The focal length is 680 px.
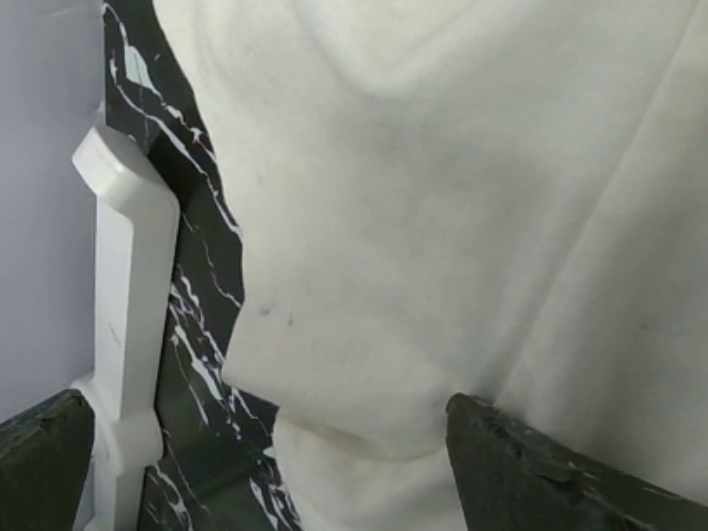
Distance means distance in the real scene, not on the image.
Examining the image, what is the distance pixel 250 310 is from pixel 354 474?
0.177 feet

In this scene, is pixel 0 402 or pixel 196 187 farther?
pixel 0 402

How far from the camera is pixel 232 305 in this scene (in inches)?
9.08

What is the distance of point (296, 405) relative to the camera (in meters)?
0.18

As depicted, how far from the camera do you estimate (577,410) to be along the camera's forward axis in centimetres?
12.5

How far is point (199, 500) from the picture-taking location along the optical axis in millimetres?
322

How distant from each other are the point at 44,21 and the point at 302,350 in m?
0.15

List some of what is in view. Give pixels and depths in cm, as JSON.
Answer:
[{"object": "white bracket", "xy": [128, 298], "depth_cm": 25.5}]

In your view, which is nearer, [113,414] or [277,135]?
[277,135]

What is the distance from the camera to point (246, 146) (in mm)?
180

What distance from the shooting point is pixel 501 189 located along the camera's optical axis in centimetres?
12.7

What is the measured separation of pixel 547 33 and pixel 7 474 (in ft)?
0.35

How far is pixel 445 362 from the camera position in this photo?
15.0 cm

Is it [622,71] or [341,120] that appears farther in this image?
[341,120]

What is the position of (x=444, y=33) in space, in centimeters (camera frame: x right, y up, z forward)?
(1.5, 4.0, 12.2)

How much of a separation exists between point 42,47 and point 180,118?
0.06 meters

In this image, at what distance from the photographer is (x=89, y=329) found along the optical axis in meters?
0.33

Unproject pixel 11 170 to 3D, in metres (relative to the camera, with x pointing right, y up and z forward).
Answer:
(-0.132, 0.037, 0.251)
